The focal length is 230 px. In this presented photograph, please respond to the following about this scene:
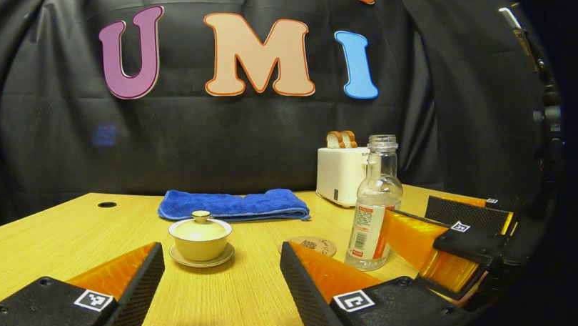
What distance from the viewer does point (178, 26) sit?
51.5 centimetres

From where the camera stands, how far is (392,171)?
25.8cm

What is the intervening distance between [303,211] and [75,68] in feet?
2.756

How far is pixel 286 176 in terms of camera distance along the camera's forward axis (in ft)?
2.365

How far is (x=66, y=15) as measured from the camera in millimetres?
338

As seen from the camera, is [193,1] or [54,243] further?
[193,1]

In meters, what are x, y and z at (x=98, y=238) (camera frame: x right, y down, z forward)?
(-0.308, 0.159, 0.267)

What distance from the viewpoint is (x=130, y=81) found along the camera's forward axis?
0.490m

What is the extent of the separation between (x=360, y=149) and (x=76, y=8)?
1092mm

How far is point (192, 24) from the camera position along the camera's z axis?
1.733 ft

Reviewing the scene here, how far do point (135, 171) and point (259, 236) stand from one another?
474mm

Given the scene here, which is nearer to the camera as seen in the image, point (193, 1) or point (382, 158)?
point (382, 158)

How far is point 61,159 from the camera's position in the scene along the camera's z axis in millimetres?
448

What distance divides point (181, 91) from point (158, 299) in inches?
22.90

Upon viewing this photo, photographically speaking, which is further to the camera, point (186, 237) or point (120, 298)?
point (186, 237)

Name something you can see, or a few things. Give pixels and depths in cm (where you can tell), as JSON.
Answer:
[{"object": "folded blue towel", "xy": [235, 204], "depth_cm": 46.1}, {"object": "round coaster", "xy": [313, 244]}, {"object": "wooden table", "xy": [210, 321]}, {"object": "teacup", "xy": [200, 240], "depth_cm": 24.7}, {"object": "water bottle", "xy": [374, 205]}]

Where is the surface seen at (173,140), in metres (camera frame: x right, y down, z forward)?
(-0.331, -0.072, 0.591)

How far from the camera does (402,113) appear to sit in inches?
31.95
